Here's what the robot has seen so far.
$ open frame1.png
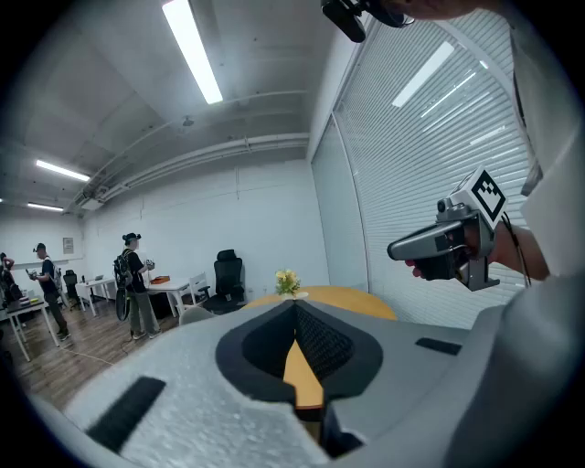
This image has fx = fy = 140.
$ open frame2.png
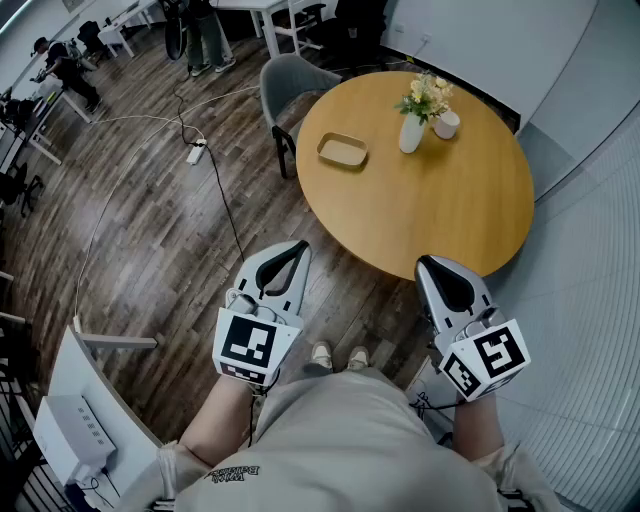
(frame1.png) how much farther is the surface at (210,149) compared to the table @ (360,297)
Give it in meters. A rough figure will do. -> approximately 1.0 m
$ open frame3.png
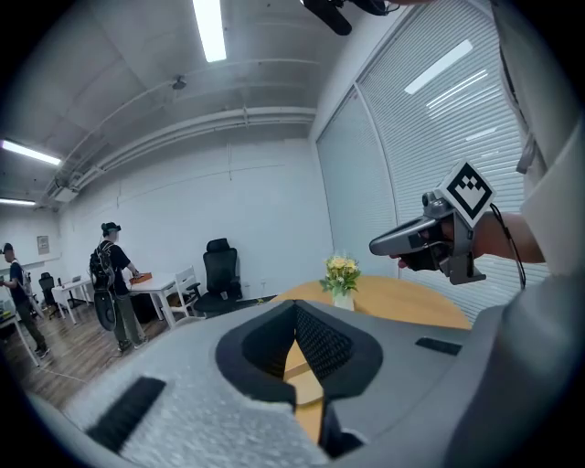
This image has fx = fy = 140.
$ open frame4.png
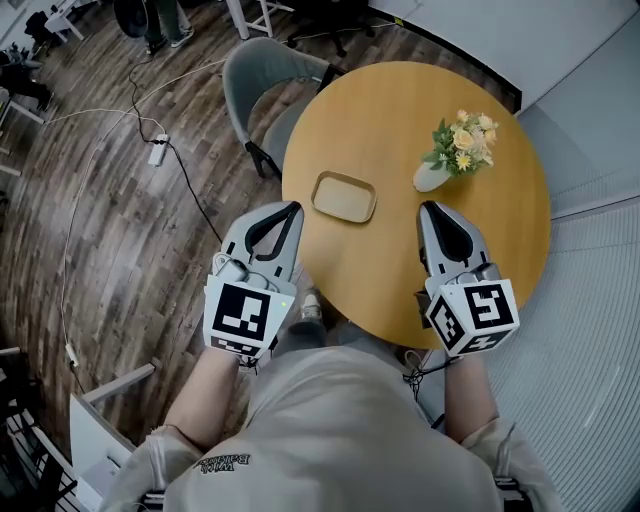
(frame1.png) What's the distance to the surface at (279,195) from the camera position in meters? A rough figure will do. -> approximately 2.4 m
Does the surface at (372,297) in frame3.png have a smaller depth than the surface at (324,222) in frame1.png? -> yes
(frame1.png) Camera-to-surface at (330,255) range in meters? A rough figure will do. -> approximately 2.1 m
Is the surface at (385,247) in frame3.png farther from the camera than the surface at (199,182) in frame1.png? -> no
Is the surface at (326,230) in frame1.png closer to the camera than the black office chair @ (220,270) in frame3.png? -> no
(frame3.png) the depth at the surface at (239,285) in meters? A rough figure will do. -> approximately 1.7 m
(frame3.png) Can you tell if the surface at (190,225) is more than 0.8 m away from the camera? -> yes
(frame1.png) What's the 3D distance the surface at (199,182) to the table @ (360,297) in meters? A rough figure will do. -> approximately 3.1 m
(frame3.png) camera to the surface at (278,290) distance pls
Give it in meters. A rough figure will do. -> approximately 2.1 m
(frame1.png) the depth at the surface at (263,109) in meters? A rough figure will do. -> approximately 1.8 m
